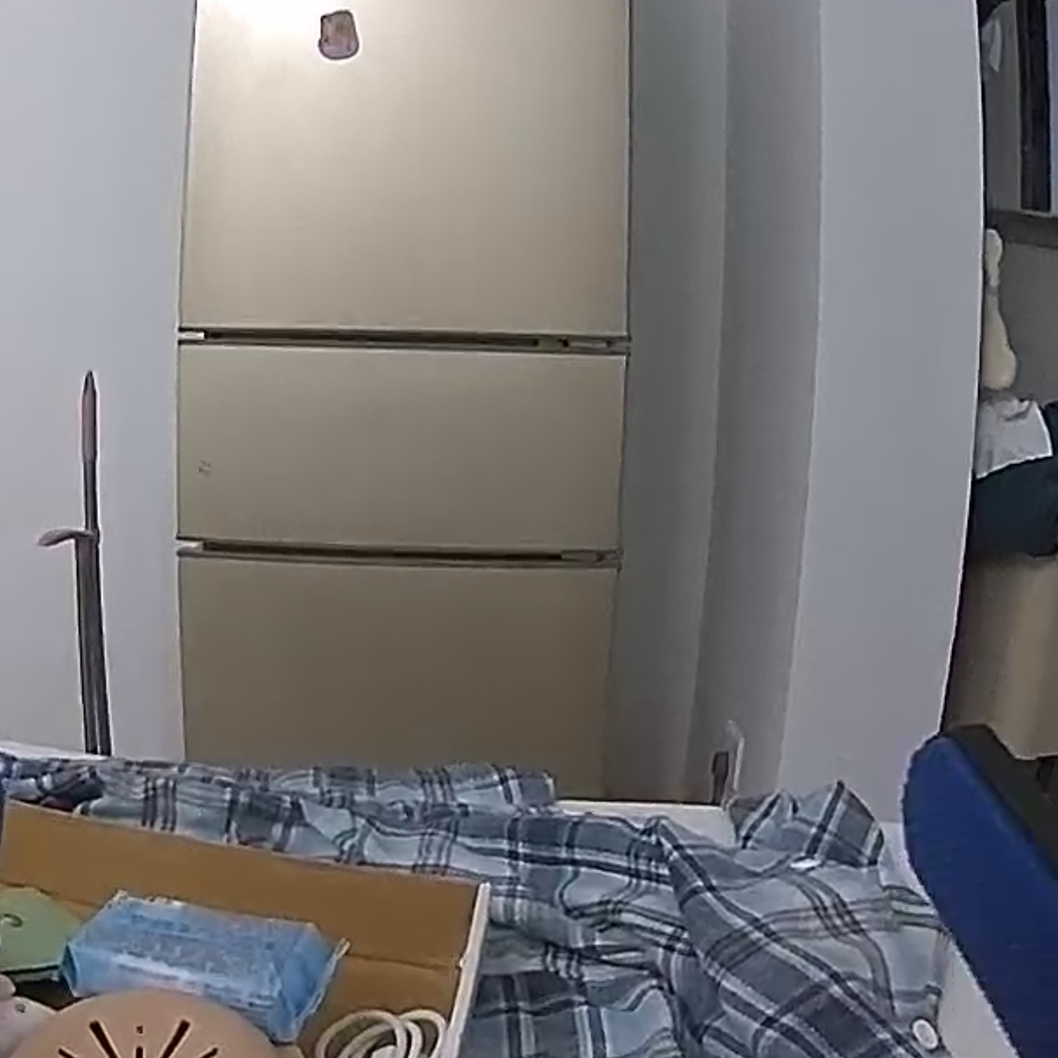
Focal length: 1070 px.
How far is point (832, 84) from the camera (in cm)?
128.0
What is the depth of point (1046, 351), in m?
1.719
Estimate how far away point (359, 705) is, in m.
1.247
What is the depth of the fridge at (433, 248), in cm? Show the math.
Physical size ≈ 51.3 cm
Opposite edges: (184, 239), (627, 256)
Size in pixels = √((627 − 184)² + (256 − 239)²) = 443 px
Depth = focal length × physical size ÷ size in pixels = 1070 × 51.3 ÷ 443 = 123.9 cm
